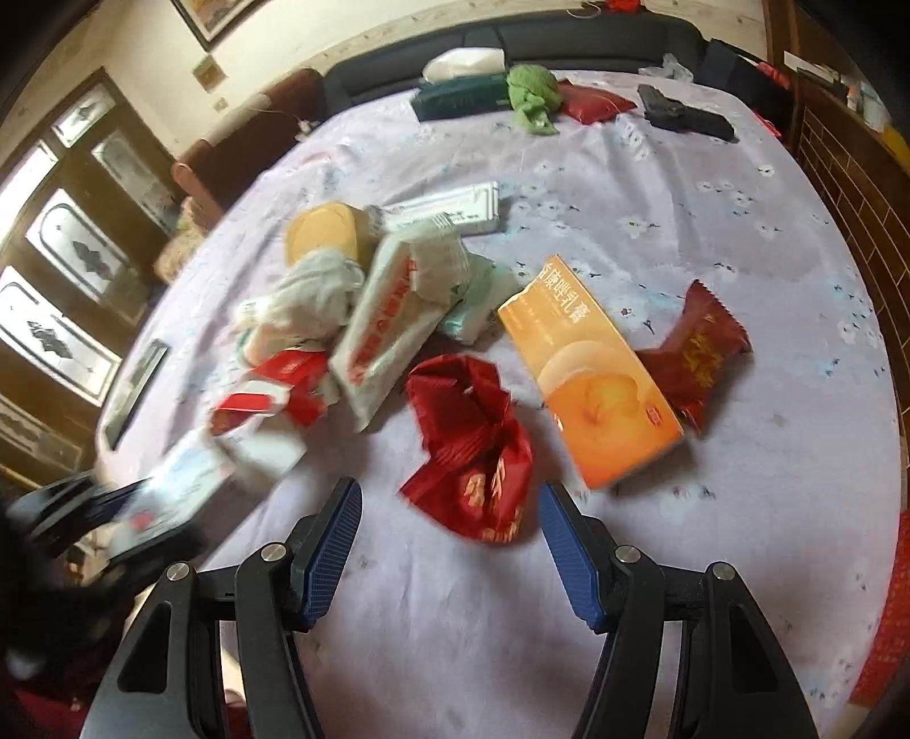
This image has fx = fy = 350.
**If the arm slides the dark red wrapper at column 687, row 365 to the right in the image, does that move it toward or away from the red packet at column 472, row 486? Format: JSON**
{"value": "away from"}

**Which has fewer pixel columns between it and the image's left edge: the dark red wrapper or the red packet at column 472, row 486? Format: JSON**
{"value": "the red packet"}

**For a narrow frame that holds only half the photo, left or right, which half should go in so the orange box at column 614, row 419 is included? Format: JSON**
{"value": "right"}

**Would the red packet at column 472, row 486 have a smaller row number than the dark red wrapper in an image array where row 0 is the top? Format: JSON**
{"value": "no"}

